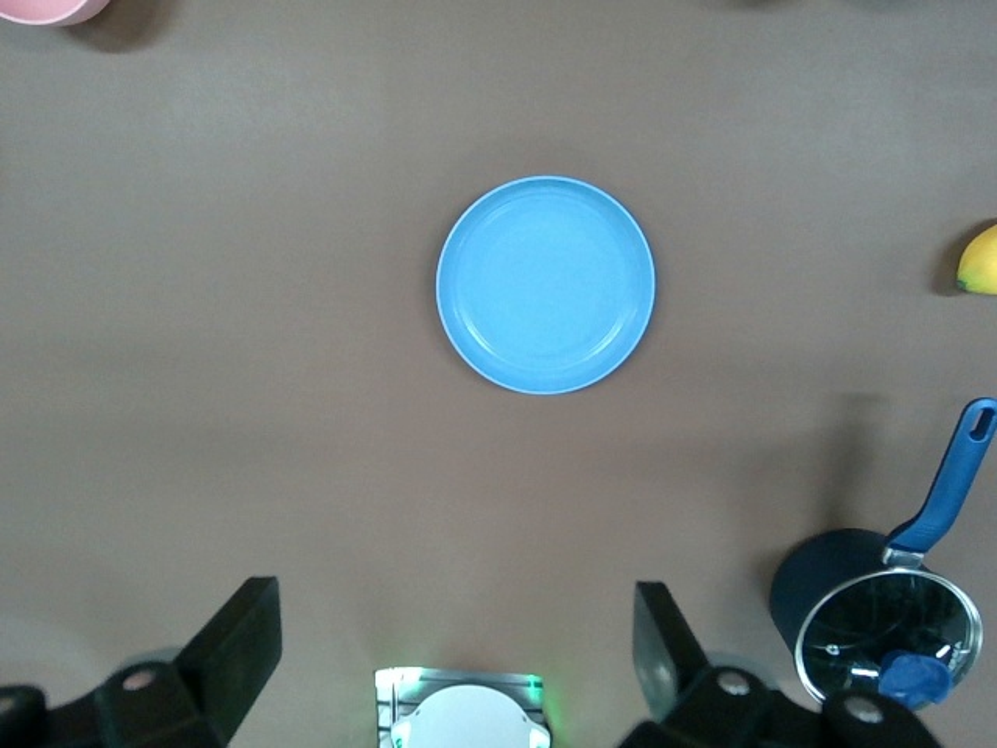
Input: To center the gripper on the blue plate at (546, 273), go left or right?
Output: right
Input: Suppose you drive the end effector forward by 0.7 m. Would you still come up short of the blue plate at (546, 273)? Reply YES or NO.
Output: NO
